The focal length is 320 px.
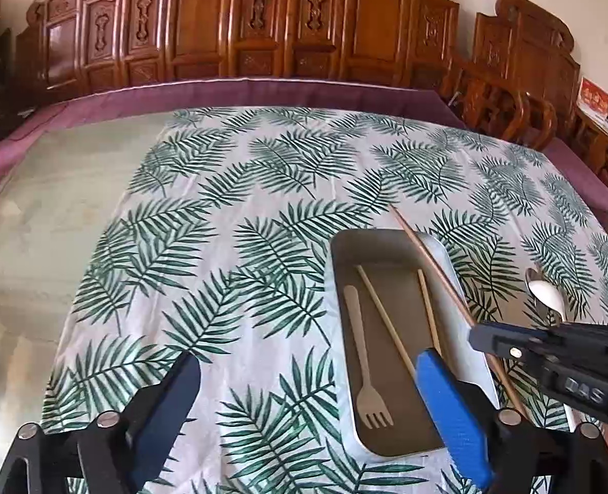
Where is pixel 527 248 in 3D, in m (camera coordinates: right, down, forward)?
(0.344, -0.004, 0.397)

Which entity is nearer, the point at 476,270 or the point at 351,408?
the point at 351,408

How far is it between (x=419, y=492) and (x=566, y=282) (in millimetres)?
383

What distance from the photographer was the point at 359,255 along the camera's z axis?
0.330m

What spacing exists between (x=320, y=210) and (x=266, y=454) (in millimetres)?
293

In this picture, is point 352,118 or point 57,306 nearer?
point 57,306

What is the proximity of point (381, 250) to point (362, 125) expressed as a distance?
0.367 metres

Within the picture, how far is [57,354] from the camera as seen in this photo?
0.236 m

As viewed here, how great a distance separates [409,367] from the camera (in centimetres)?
26.2

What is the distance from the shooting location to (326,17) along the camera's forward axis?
0.998m

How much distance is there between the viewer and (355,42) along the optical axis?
105.5cm

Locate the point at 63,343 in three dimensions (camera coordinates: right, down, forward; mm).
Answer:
(-252, 94, 245)

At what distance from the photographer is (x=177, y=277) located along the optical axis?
31.7cm

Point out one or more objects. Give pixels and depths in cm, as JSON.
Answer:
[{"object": "fork", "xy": [364, 357], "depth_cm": 26.9}, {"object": "tray", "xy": [390, 249], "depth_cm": 32.7}]

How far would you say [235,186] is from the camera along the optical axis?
429mm

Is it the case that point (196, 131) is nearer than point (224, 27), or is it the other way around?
point (196, 131)

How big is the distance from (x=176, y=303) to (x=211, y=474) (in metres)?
0.168

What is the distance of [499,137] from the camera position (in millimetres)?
810
